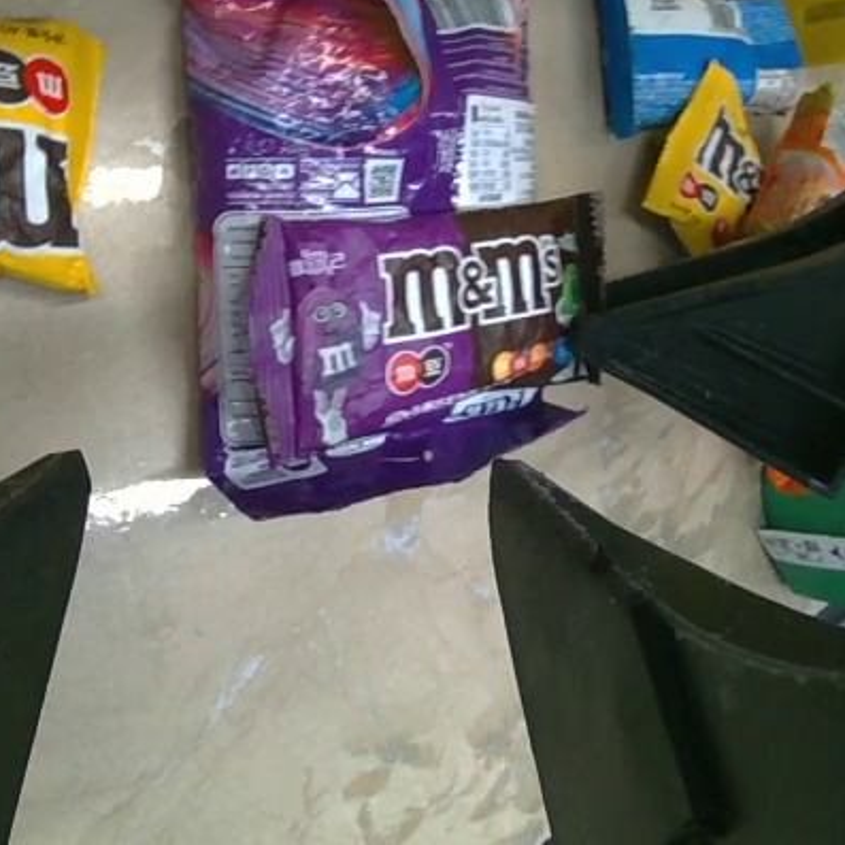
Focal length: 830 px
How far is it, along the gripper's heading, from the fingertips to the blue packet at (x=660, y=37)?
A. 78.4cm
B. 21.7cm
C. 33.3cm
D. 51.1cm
B.
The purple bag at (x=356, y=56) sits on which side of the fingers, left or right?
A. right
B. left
A.
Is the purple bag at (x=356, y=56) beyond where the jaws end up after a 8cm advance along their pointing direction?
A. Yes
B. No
A.
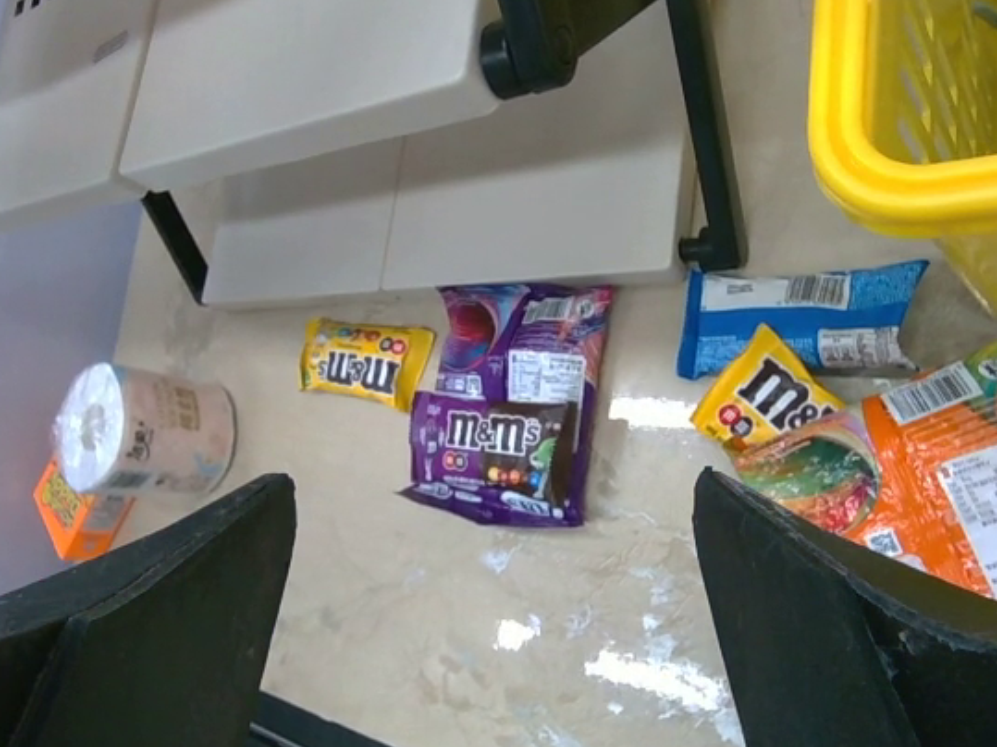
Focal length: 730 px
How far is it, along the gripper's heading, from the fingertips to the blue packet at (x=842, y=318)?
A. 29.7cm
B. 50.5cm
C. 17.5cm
C.
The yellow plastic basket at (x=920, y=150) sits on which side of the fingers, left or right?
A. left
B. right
B.
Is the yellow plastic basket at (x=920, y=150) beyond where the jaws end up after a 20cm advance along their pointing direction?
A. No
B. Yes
A.
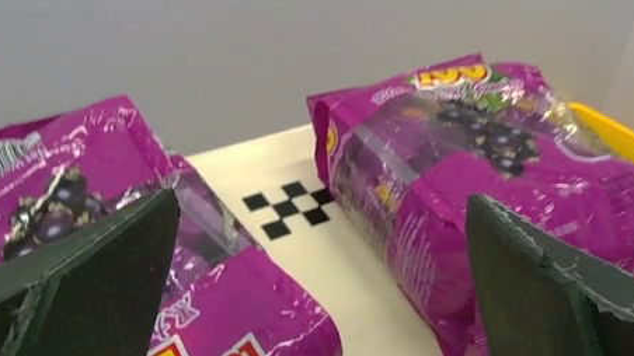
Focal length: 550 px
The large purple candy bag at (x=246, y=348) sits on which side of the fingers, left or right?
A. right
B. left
B.
